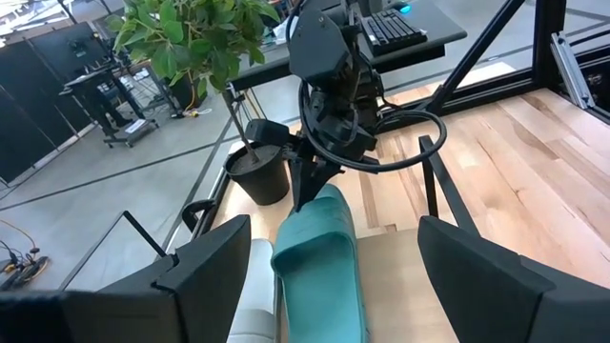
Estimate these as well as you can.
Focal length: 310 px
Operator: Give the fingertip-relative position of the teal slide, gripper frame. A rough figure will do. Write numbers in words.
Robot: left by zero centimetres, then down by seventeen centimetres, then forward by twenty-two centimetres
